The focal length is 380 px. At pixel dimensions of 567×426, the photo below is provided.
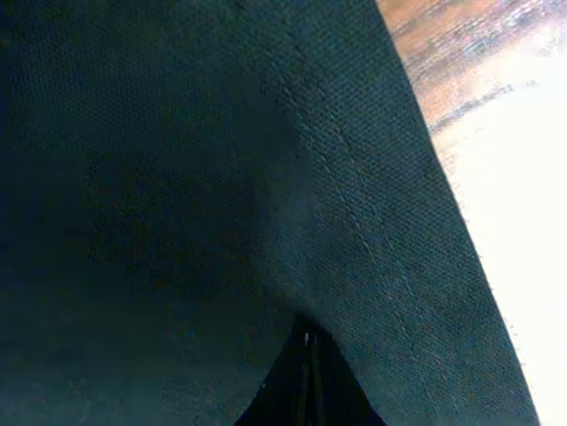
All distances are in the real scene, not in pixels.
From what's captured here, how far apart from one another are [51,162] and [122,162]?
1.5 cm

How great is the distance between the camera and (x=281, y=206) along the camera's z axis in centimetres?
8.2

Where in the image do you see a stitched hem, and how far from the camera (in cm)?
(347,178), 7.7 cm

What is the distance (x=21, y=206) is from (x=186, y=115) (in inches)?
1.73

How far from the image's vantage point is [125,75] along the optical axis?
0.07 meters

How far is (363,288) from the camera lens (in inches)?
3.41

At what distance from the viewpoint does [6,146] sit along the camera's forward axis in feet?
0.27

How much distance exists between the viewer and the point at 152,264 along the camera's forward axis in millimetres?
91

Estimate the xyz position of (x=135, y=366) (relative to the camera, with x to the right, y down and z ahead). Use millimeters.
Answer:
(-39, 41, 105)

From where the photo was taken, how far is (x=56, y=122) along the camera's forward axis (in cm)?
7.9

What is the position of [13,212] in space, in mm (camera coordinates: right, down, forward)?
(-60, 0, 89)

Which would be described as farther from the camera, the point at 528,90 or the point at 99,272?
the point at 99,272

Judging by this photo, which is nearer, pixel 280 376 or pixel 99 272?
pixel 280 376

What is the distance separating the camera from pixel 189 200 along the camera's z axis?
0.273 ft

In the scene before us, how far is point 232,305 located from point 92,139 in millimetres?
48

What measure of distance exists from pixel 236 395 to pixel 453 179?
0.262 ft

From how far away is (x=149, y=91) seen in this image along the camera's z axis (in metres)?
0.07
